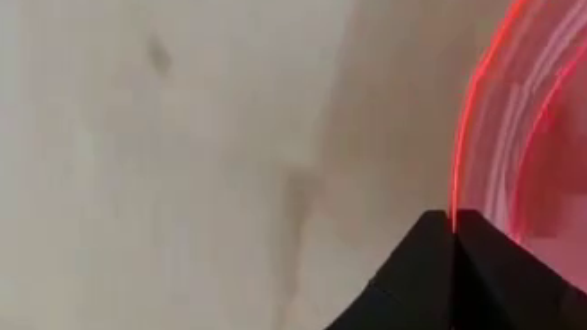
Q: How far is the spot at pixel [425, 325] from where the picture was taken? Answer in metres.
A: about 0.063 metres
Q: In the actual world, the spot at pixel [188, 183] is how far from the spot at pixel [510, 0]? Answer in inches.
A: about 3.1 inches
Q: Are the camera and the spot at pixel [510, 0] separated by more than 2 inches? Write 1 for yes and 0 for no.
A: 1
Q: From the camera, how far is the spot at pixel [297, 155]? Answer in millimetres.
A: about 125 millimetres
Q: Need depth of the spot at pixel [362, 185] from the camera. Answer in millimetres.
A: about 123 millimetres
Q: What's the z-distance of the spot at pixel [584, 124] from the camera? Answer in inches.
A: about 4.2 inches
